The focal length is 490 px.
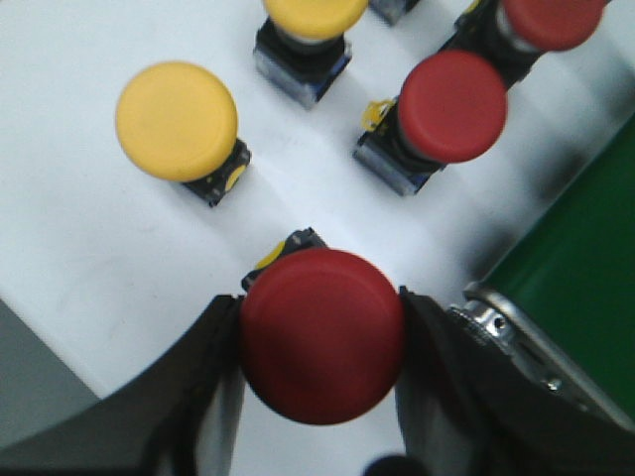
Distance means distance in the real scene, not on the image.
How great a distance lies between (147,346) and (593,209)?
19.2 centimetres

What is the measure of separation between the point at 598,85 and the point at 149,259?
9.56 inches

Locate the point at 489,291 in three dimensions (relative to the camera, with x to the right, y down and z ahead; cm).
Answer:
(6.1, 2.7, 17.4)

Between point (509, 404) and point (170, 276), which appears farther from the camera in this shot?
point (170, 276)

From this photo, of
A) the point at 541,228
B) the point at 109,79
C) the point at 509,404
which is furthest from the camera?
the point at 109,79

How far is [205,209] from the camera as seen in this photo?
0.230m

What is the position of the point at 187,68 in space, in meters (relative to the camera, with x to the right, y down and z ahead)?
(-0.043, -0.048, 0.159)

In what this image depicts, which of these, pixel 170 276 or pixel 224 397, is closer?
pixel 224 397

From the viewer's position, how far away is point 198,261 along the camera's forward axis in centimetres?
22.7

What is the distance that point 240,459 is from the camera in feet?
0.726

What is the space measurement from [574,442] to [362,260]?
0.062 m

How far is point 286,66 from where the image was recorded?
20.9 cm

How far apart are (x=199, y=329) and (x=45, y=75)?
0.184 meters

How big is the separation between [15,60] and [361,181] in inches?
6.70

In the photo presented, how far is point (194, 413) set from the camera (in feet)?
0.243

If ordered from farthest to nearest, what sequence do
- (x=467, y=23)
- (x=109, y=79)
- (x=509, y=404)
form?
(x=109, y=79) → (x=467, y=23) → (x=509, y=404)

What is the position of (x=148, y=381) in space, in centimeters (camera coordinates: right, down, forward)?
(-2.8, 2.7, 7.9)

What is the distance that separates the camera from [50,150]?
224 millimetres

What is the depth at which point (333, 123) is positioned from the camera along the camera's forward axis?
24.0cm

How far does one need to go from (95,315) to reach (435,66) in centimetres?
17.8

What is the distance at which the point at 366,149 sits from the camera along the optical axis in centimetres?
21.9

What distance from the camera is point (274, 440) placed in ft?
0.734

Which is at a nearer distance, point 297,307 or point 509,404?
point 509,404
